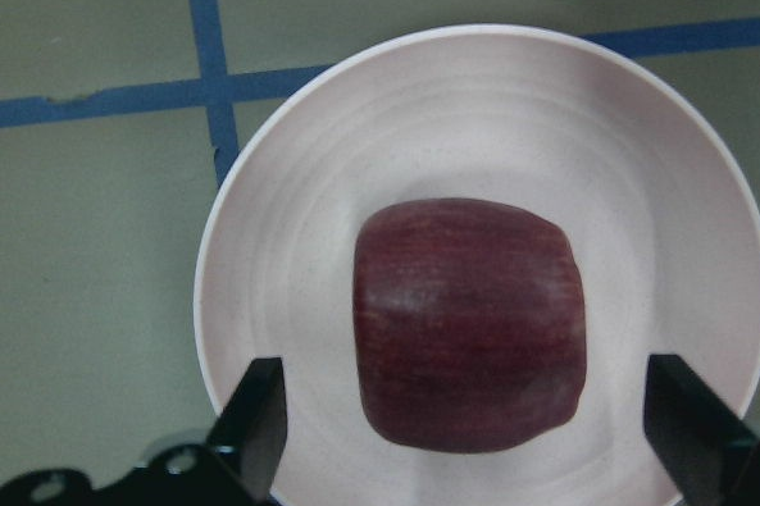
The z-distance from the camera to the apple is 15 cm.
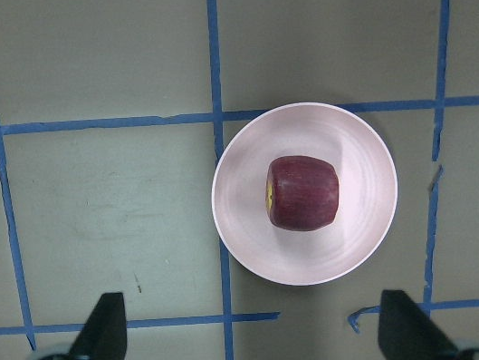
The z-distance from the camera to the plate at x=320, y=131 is 46 cm.
